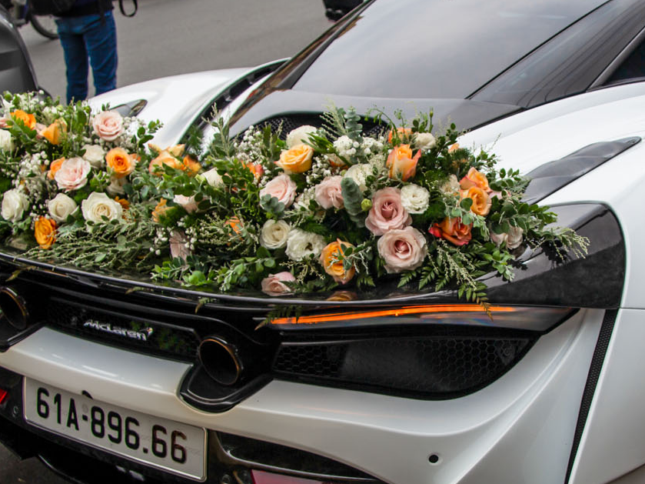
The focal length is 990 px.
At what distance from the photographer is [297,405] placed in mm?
2021

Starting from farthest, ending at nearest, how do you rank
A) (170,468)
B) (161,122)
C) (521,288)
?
(161,122)
(170,468)
(521,288)

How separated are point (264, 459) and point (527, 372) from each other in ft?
1.93

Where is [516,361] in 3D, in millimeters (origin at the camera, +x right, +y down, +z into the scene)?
(390, 239, 1950)

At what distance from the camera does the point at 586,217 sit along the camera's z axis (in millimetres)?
2046

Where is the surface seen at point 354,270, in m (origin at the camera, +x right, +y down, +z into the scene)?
(0.06, 0.06, 1.93)

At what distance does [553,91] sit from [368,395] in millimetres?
1276

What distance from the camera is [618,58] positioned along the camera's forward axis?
298 centimetres

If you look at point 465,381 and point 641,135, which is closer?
point 465,381

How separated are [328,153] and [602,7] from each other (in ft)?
4.80

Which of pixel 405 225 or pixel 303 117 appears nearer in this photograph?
pixel 405 225

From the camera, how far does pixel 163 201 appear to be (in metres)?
2.28

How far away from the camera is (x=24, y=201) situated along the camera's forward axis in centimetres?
247

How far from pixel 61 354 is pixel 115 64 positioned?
15.4 feet

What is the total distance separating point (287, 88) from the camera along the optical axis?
3.32 meters

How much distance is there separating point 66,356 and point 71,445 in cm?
23

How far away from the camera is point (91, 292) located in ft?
7.47

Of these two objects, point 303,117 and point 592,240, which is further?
point 303,117

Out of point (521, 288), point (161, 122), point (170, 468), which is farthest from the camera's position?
point (161, 122)

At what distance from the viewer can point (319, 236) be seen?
2018mm

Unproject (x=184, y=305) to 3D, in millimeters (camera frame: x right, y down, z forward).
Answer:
(-284, 134, 2095)

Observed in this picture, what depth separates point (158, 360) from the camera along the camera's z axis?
2230 mm

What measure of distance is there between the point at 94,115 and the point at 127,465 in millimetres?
1026
